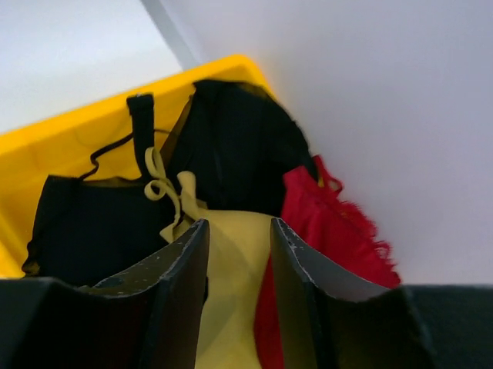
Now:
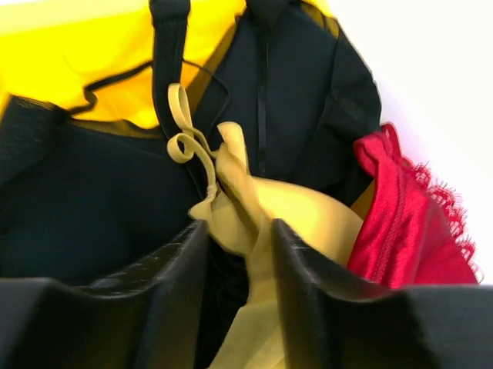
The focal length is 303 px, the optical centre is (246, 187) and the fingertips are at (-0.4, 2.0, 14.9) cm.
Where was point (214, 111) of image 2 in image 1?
[182, 161]
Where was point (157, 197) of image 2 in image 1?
[140, 225]
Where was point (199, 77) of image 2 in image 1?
[169, 138]
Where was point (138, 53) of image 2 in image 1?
[124, 129]
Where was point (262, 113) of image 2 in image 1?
[217, 159]
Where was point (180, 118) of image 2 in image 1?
[153, 171]
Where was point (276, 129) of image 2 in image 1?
[229, 168]
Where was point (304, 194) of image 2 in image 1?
[240, 217]
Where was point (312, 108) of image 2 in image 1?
[254, 151]
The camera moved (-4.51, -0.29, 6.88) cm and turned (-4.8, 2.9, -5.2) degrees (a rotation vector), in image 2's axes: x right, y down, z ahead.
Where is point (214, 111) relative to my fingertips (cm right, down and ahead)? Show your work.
Same point in image 1: (182, 161)
Lens distortion: small
With the camera's turn undone = (182, 161) rotated by (4.8, -2.9, 5.2) degrees = (169, 128)
Parallax in x = 169 - 214 = -45 px
Pixels from centre = 169 - 246 = -77 px
Depth = (focal length * move right - pixels from centre * move ahead) / parallax = (303 * (-4.51) - (-77) * 6.88) / (-45) = (-1366.53 - (-529.76)) / (-45) = -836.77 / (-45) = 18.6 cm
Right of the camera = (x - centre x) * depth / focal length = (214 - 246) * 18.6 / 303 = -2.0 cm
Down from the camera = (y - centre y) * depth / focal length = (111 - 187) * 18.6 / 303 = -4.7 cm
Offset = (right, down, depth) - fingertips = (-2.0, -4.7, 18.6) - (-0.4, 2.0, 14.9) = (-1.6, -6.7, 3.7) cm
Between the fingers? no
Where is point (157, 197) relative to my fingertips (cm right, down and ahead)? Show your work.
Same point in image 1: (140, 225)
Lens distortion: small
With the camera's turn undone = (140, 225) rotated by (4.8, -2.9, 5.2) degrees = (121, 189)
Parallax in x = 121 - 157 = -36 px
Pixels from centre = 121 - 246 = -125 px
Depth = (focal length * move right - pixels from centre * move ahead) / parallax = (303 * (-4.51) - (-125) * 6.88) / (-36) = (-1366.53 - (-860)) / (-36) = -506.53 / (-36) = 14.1 cm
Right of the camera = (x - centre x) * depth / focal length = (157 - 246) * 14.1 / 303 = -4.1 cm
Down from the camera = (y - centre y) * depth / focal length = (197 - 187) * 14.1 / 303 = 0.5 cm
Offset = (right, down, depth) - fingertips = (-4.1, 0.5, 14.1) - (-0.4, 2.0, 14.9) = (-3.7, -1.5, -0.8) cm
Between the fingers? maybe
